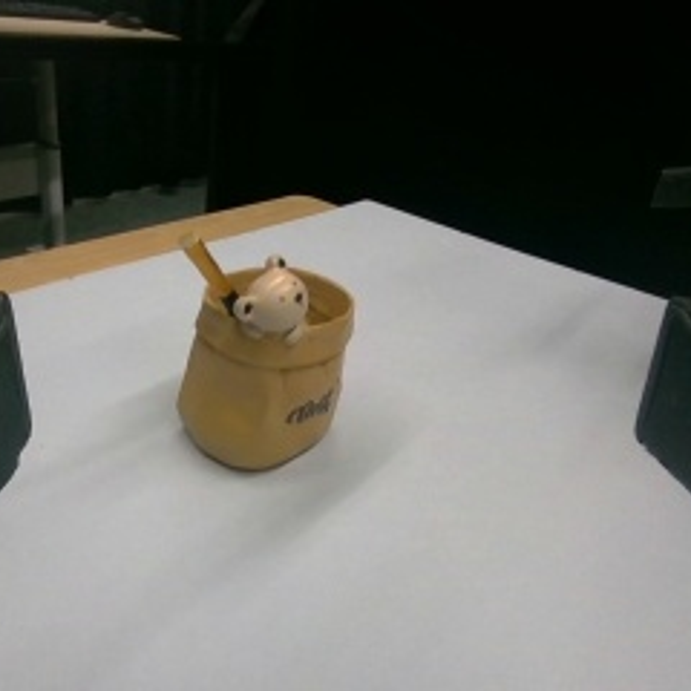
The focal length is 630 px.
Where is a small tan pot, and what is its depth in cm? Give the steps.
Pixel: (266, 378)
Endpoints: (191, 348), (341, 378)
Size in the image = √((341 - 191)² + (378 - 348)²) = 153 px
Physical size ≈ 7.4 cm
Distance = focal length · physical size / size in the image = 630 · 7.4 / 153 = 30.5 cm
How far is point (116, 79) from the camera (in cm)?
214.8
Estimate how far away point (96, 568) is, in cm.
24.7
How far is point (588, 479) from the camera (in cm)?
33.5
